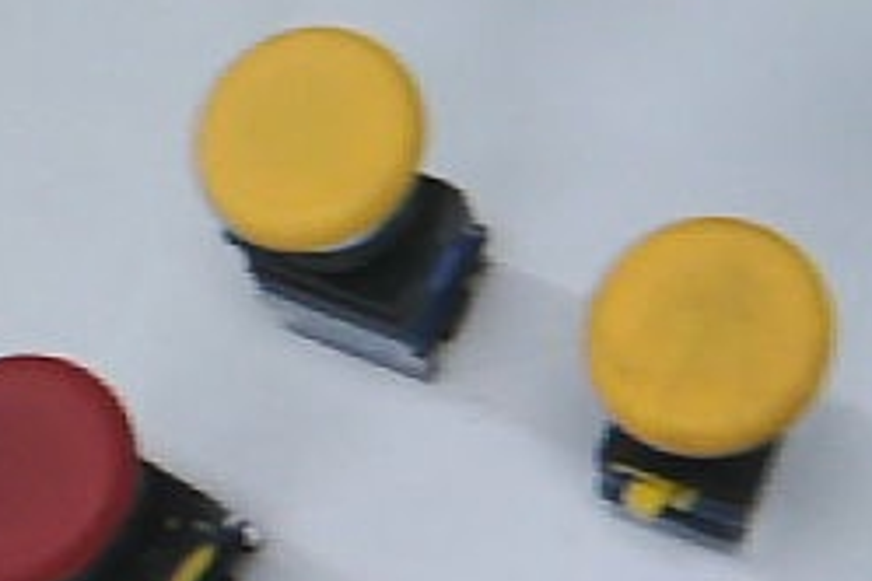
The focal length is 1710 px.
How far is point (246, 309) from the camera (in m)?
0.350
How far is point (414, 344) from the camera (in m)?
0.321
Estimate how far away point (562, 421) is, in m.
0.337
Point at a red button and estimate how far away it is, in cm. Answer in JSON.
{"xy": [19, 463], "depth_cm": 26.5}
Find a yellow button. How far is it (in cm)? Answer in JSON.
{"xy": [313, 124], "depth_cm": 27.5}
